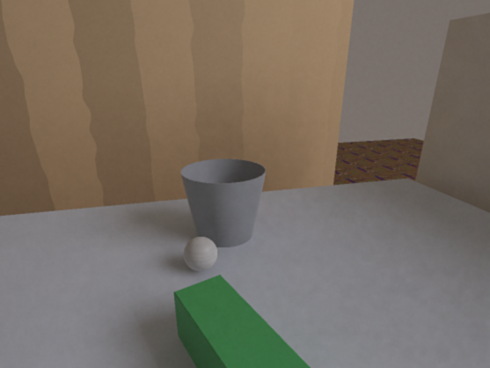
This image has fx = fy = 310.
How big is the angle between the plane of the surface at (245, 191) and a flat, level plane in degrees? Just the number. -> 81
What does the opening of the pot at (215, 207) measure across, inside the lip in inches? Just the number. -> 4.7
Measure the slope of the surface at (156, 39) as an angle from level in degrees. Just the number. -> 90
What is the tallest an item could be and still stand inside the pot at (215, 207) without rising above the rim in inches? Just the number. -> 3.8
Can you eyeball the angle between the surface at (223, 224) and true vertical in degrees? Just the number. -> 10
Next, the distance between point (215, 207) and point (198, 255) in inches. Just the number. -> 2.8
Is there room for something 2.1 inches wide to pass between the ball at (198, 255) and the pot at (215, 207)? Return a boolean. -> false
